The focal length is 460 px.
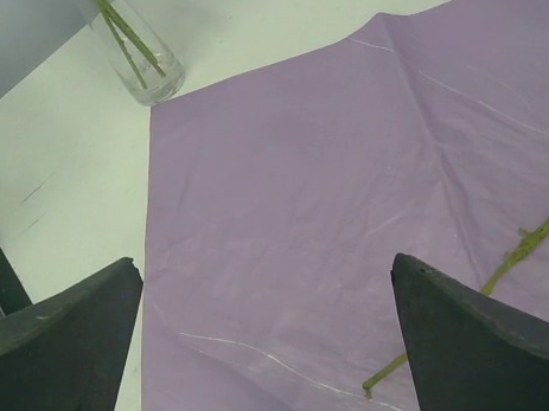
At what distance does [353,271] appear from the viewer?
35.1 centimetres

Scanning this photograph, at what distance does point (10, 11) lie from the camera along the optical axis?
66.5cm

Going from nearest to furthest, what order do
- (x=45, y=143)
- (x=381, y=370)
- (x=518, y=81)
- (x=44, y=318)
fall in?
(x=44, y=318)
(x=381, y=370)
(x=518, y=81)
(x=45, y=143)

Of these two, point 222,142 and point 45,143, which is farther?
point 45,143

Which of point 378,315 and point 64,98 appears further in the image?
point 64,98

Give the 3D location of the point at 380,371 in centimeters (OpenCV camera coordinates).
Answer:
(7.1, 11.2, 30.9)

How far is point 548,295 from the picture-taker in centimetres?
30.0

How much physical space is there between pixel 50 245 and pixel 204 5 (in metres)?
0.36

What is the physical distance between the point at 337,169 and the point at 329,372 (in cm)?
17.0

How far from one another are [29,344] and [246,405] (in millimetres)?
274

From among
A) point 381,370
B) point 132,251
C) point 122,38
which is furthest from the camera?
point 122,38

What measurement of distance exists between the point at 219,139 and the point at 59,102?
0.26 meters

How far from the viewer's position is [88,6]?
1.500 feet

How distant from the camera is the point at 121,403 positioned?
359 millimetres

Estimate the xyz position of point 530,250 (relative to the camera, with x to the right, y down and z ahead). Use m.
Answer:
(0.176, 0.031, 0.318)

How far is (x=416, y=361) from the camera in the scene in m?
0.13

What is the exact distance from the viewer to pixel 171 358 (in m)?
0.36

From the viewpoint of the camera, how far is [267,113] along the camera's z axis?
0.47 metres

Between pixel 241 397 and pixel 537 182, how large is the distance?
0.27m

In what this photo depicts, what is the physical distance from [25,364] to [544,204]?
1.139 feet

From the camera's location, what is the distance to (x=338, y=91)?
0.45 m

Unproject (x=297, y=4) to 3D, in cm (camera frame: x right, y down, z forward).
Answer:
(2.6, -23.5, 54.3)

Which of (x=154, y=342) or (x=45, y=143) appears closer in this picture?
(x=154, y=342)
